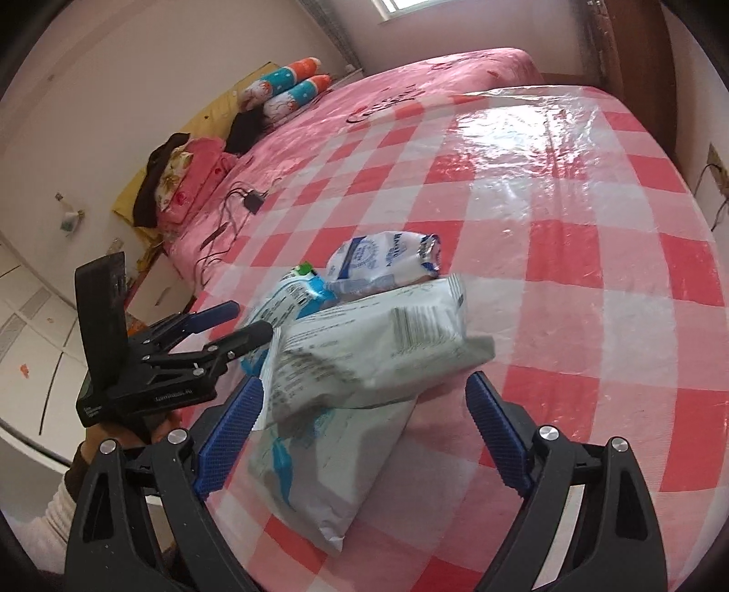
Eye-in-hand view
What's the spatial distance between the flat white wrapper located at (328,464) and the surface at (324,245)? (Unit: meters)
0.217 metres
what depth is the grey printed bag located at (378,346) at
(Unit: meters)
0.140 metres
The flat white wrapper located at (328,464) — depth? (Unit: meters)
0.135 metres
